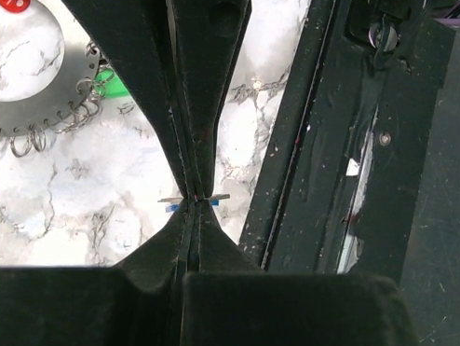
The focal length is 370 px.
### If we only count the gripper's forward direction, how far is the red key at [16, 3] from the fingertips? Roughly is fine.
8 inches

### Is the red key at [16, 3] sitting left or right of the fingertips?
Left

